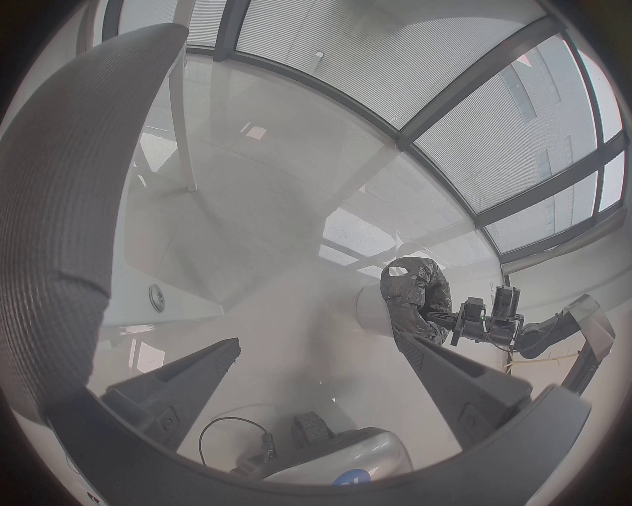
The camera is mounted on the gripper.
Which is farther out, the point at column 383, row 207 or the point at column 366, row 125?
=> the point at column 366, row 125
Which is farther out, the point at column 324, row 143 or the point at column 325, row 374?
=> the point at column 324, row 143
Which is farther out, the point at column 299, row 393 or the point at column 421, row 210?
=> the point at column 421, row 210
Work out how far the point at column 472, row 257 is from the camera's viewpoint. [meters]
=> about 1.226 m
